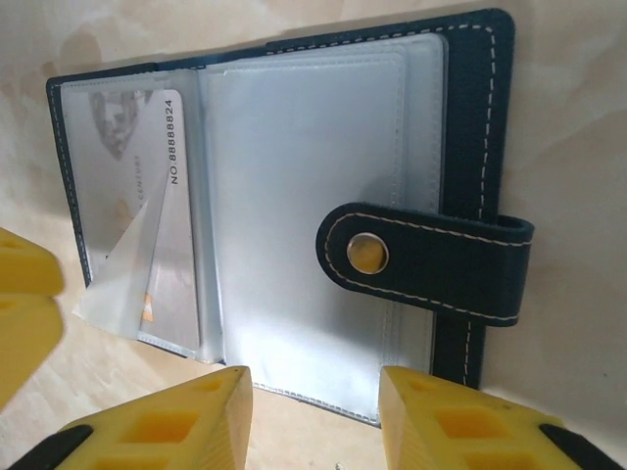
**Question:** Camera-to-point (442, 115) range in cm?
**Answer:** 8.5

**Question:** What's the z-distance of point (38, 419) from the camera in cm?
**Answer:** 24.4

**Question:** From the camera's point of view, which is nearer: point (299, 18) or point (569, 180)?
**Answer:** point (569, 180)

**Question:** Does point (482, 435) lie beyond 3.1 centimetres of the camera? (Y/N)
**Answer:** Y

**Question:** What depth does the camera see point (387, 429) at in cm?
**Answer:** 8.5

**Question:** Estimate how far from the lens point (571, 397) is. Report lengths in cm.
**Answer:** 8.8

